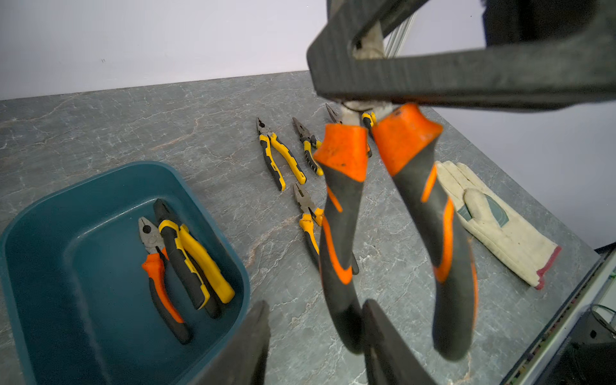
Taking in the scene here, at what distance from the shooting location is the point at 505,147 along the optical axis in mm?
511

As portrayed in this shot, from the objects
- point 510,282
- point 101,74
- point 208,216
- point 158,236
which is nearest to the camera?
point 208,216

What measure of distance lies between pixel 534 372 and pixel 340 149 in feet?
1.375

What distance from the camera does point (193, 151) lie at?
15.46 inches

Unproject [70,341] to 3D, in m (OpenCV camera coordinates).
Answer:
(-0.235, 0.139, 0.211)

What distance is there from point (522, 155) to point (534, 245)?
0.209 metres

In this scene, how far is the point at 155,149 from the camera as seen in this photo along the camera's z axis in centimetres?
38.1

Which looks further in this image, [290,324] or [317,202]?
[317,202]

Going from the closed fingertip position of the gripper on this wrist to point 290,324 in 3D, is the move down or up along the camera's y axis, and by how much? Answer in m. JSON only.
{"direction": "down", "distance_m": 0.105}

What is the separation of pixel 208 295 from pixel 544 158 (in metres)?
0.667

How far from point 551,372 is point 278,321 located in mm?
362

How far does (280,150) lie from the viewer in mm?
413

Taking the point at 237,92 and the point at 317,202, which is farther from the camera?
the point at 237,92

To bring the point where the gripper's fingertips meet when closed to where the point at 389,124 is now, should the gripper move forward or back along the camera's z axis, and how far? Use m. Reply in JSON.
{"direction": "back", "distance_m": 0.029}

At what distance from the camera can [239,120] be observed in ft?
1.513

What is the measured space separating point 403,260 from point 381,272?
44 millimetres

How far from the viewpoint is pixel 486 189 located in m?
0.450

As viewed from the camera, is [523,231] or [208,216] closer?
[208,216]

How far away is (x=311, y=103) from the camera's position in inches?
21.31

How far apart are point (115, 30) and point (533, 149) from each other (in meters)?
0.883

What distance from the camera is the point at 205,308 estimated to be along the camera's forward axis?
0.816 ft

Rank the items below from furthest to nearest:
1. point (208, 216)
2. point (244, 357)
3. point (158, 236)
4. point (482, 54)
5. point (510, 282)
point (510, 282) > point (158, 236) > point (208, 216) > point (244, 357) > point (482, 54)

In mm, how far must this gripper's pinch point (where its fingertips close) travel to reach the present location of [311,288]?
212

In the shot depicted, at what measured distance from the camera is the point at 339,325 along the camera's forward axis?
8.6cm

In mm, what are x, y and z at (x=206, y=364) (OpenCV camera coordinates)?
(-89, 139, 184)

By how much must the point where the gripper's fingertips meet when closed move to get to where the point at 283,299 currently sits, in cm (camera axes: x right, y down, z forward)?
(-3.6, 8.3, 18.5)

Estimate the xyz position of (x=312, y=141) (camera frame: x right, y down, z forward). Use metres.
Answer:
(0.003, -0.091, 0.441)
